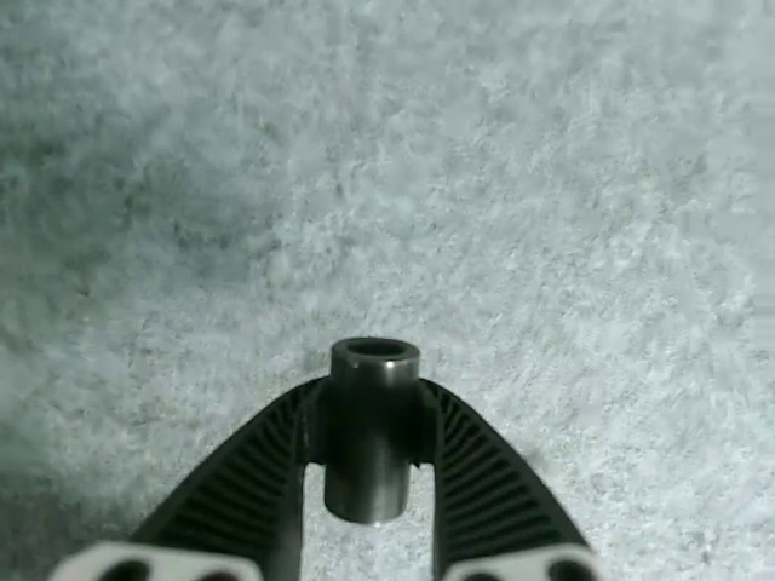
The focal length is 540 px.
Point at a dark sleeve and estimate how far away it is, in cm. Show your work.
Location: (369, 465)
Edges: (371, 338), (371, 523)
Size in the image = 523 − 338 = 185 px
Physical size ≈ 4.1 cm
Depth = focal length × physical size / size in the image = 540 × 4.1 / 185 = 12.0 cm
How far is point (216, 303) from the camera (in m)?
0.189
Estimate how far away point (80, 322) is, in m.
0.182
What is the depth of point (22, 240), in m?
0.176
